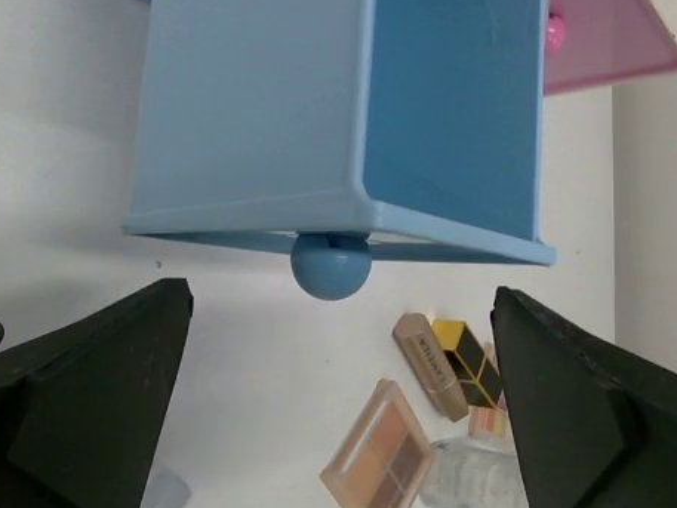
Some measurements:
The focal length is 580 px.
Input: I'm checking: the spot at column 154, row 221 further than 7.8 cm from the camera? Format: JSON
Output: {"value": true}
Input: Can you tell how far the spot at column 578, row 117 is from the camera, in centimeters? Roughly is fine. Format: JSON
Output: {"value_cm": 61}
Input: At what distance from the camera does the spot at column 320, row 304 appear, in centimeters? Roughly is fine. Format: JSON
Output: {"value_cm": 30}
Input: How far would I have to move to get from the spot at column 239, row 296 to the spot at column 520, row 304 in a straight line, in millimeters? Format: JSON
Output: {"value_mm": 159}
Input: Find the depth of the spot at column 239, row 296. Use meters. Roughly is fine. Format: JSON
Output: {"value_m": 0.26}
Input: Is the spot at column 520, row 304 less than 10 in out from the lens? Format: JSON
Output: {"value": true}
